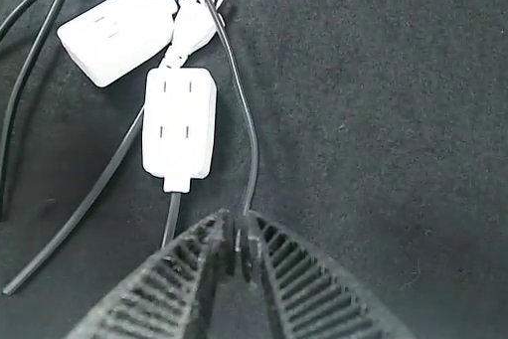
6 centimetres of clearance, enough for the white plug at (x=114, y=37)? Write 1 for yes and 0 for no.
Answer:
1
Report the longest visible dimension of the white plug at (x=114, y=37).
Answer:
5.6 centimetres
